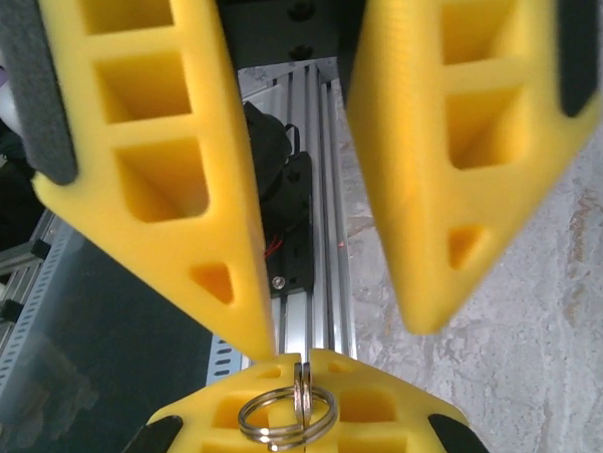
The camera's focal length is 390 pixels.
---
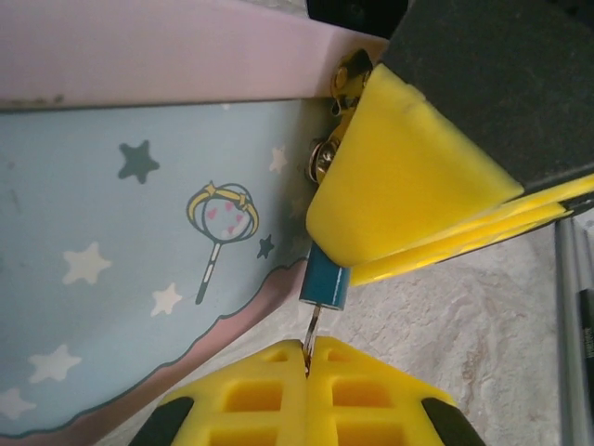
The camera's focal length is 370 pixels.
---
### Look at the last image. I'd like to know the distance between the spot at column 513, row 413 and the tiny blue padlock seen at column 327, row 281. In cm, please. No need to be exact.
24 cm

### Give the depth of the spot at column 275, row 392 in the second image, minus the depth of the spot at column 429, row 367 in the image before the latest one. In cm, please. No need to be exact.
-24 cm

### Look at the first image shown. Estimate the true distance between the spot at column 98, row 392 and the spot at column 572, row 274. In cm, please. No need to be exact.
49 cm

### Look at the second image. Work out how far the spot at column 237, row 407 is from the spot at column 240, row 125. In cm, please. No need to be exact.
5 cm

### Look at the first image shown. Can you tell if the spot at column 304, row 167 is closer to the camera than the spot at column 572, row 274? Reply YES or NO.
NO

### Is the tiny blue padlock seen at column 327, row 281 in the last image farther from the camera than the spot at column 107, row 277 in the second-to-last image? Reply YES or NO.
NO

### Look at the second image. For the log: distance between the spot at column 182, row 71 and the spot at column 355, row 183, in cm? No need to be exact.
4 cm

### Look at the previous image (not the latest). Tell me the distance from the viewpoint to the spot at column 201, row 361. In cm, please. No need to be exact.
41 cm

